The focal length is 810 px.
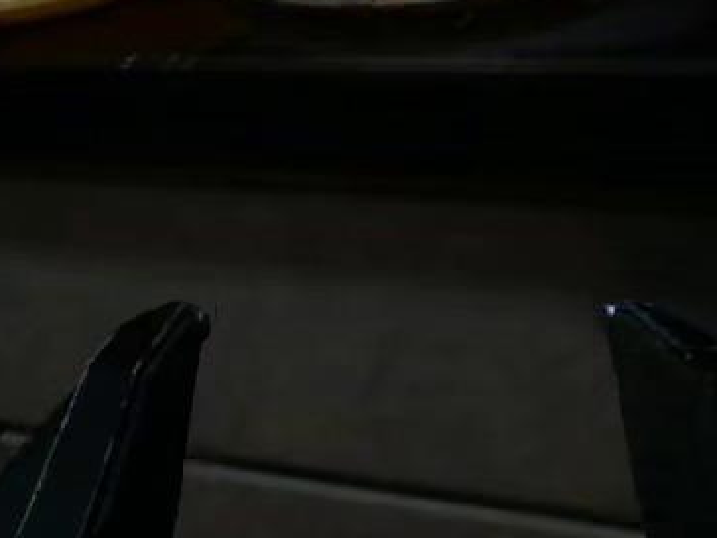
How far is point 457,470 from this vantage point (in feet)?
1.270

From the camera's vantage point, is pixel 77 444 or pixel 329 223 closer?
pixel 77 444

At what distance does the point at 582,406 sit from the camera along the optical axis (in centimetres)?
34.4

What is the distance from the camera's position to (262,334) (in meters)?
0.371

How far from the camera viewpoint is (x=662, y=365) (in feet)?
0.306

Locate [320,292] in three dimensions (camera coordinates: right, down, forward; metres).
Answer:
(-0.017, 0.010, 0.347)

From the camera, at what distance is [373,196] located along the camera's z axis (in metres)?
0.311

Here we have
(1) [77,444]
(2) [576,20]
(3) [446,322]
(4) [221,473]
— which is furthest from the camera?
(4) [221,473]

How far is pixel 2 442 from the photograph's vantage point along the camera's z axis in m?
0.486

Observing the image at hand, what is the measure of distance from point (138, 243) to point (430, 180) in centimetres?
14.3

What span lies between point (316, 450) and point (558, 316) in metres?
0.150

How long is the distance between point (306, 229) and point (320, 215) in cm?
1.0

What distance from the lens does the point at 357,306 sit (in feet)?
1.135

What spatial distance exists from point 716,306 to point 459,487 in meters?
0.158

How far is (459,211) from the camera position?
0.305m

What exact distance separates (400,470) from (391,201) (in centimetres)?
15.3

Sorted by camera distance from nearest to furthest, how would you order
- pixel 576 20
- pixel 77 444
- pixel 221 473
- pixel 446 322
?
pixel 77 444 < pixel 576 20 < pixel 446 322 < pixel 221 473

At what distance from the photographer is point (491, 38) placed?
0.275m

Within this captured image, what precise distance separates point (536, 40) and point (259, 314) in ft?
0.569

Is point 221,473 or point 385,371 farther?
point 221,473

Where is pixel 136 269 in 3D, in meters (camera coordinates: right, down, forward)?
(-0.103, -0.001, 0.370)

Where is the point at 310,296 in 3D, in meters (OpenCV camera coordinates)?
(-0.021, 0.011, 0.350)

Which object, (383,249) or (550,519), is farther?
(550,519)
